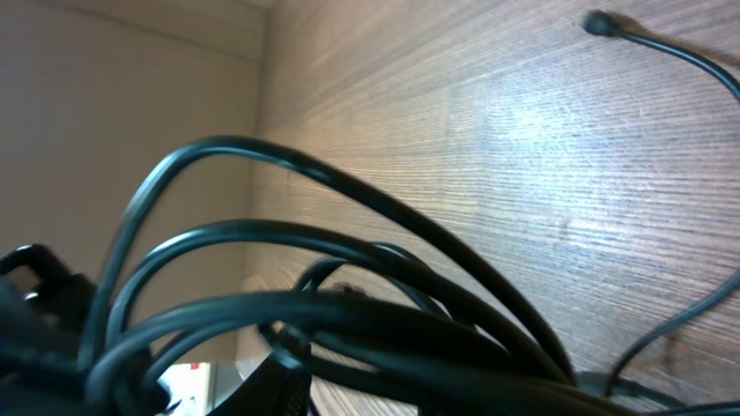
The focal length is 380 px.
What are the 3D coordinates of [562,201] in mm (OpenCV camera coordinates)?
(106, -3, 202)

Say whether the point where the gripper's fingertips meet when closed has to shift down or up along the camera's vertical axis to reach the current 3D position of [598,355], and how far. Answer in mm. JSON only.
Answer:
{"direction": "down", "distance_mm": 38}

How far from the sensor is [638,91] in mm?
174

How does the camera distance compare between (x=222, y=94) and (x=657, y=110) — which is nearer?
(x=657, y=110)

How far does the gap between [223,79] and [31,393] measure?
78.0 centimetres

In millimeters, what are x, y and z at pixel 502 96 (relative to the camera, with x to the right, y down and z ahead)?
(88, -72, 243)

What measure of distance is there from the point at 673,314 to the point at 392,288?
0.691 ft

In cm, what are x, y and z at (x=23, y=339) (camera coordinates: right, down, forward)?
(-8.7, 3.4, 9.5)

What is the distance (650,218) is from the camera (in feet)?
0.55

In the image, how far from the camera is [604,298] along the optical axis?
0.18m

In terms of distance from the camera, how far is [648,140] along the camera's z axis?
0.554 ft

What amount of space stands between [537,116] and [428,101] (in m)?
0.11

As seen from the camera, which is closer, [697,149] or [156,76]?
[697,149]

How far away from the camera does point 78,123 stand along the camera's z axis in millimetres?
664

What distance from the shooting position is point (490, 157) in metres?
0.25

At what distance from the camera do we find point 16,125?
0.63m

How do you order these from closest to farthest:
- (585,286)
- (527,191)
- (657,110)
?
(657,110)
(585,286)
(527,191)

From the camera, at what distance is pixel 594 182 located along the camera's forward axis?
18.8cm

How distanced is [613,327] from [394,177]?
0.681 ft

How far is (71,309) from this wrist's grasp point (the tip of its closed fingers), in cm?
13.9

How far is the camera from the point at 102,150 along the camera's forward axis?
2.248 feet

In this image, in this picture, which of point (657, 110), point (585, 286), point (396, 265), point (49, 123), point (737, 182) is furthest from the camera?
point (49, 123)

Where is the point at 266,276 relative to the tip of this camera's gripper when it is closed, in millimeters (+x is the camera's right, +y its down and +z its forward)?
(-180, 91, 581)

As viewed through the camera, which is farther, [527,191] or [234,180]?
[234,180]

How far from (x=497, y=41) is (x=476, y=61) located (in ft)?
0.07

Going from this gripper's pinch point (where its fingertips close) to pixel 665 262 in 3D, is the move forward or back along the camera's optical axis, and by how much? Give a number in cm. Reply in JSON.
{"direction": "forward", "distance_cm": 6.6}

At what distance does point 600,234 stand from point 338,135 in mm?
322
